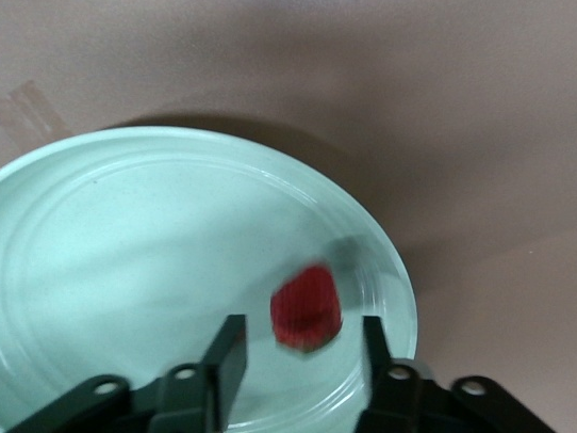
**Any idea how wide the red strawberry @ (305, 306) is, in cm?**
2.9cm.

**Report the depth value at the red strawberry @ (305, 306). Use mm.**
170mm.

